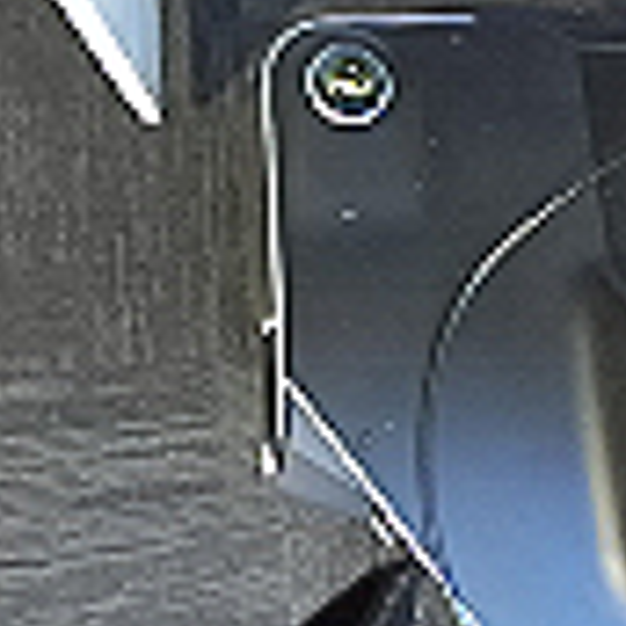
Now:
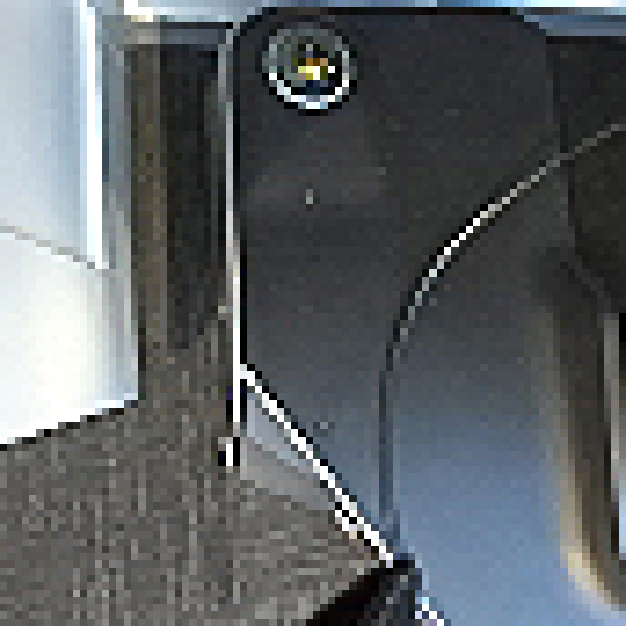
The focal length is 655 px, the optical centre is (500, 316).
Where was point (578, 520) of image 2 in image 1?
[615, 528]
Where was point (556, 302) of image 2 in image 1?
[592, 313]
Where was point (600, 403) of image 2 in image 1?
out of view
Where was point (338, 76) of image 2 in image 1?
[375, 92]
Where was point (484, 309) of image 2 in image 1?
[520, 321]
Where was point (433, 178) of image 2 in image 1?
[469, 192]
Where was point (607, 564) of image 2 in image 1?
out of view
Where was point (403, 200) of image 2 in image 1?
[441, 214]
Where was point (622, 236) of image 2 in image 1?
out of view
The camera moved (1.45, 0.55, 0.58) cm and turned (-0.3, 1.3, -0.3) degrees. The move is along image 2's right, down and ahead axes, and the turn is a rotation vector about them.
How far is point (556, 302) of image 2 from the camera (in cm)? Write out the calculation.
Match in image 1: (592, 313)
Lens distortion: small
Corrected for the turn = (592, 313) rotated by (0.3, -1.3, 0.3) degrees = (577, 310)
Shift in x = 577 − 556 = 21 px
Pixels from centre = 577 − 500 = 77 px
Depth = (focal length × move right − pixels from centre × move ahead) / shift = (655 × 1.45 − 77 × 0.58) / 21 = (949.75 − 44.66) / 21 = 905.09 / 21 = 43.1 cm
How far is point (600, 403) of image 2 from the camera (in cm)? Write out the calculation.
Match in image 1: out of view, so can't triangulate
Estimated depth ≈ 41.6 cm
